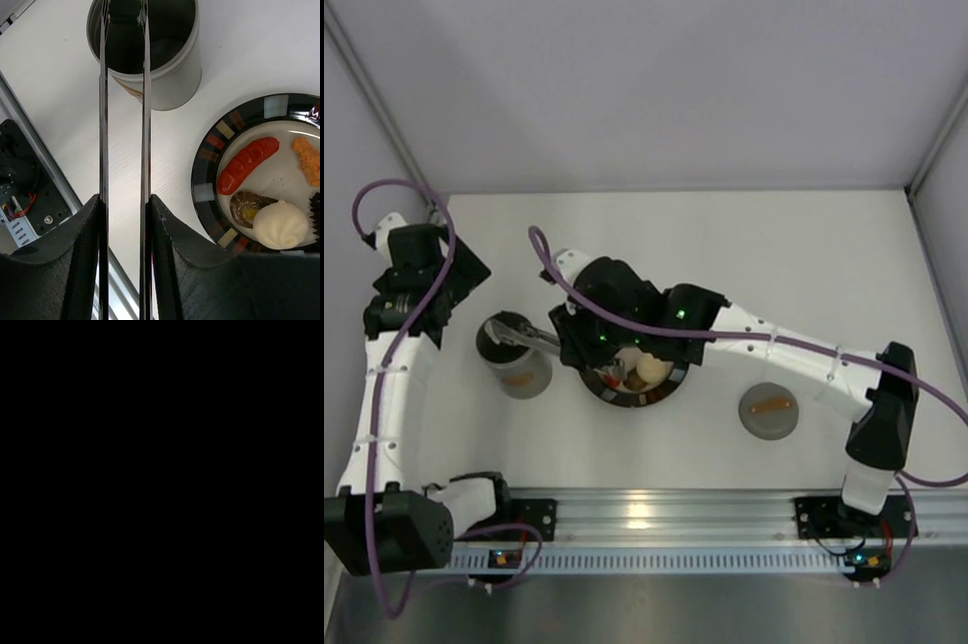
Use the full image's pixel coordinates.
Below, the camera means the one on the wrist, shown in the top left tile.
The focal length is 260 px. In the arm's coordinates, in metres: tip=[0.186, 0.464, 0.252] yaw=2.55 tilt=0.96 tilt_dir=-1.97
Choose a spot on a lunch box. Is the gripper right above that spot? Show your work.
Lunch box: at (174, 74)
Going straight down, the gripper lands at: (168, 185)
Error right in the picture ≈ 0.019 m
Error up in the picture ≈ 0.113 m
Picture right, in the arm's axes = (cos(yaw), sin(yaw)) = (cos(2.55), sin(2.55)) = (-0.830, 0.558)
Picture up, in the arm's axes = (-sin(yaw), cos(yaw)) = (-0.558, -0.830)
Move = error right × picture right + error up × picture up = 0.019 × (-0.830, 0.558) + 0.113 × (-0.558, -0.830) = (-0.079, -0.083) m
Goal = tip + move = (0.186, 0.464) + (-0.079, -0.083) = (0.107, 0.381) m
Distance to move = √((-0.079)² + (-0.083)²) = 0.115 m
Lined up (within 0.02 m)? 0.115 ≥ 0.02, so no
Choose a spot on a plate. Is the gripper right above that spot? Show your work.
Plate: at (204, 193)
Going straight down, the gripper lands at: (168, 185)
Error right in the picture ≈ 0.049 m
Error up in the picture ≈ -0.009 m
Picture right, in the arm's axes = (cos(yaw), sin(yaw)) = (cos(2.55), sin(2.55)) = (-0.830, 0.558)
Picture up, in the arm's axes = (-sin(yaw), cos(yaw)) = (-0.558, -0.830)
Move = error right × picture right + error up × picture up = 0.049 × (-0.830, 0.558) + (-0.009) × (-0.558, -0.830) = (-0.036, 0.035) m
Goal = tip + move = (0.186, 0.464) + (-0.036, 0.035) = (0.150, 0.499) m
Distance to move = √((-0.036)² + 0.035²) = 0.050 m
Lined up (within 0.02 m)? 0.050 ≥ 0.02, so no
